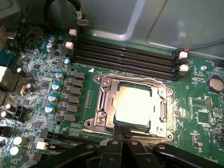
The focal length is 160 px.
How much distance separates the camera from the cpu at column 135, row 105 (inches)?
7.1 in

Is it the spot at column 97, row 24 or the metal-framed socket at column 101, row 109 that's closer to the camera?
the metal-framed socket at column 101, row 109

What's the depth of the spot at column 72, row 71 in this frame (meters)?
0.194 m

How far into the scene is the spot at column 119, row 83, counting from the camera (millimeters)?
195 mm

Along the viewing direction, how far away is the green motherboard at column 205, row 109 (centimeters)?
20.1 cm

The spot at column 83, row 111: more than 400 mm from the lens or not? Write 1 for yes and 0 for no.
0

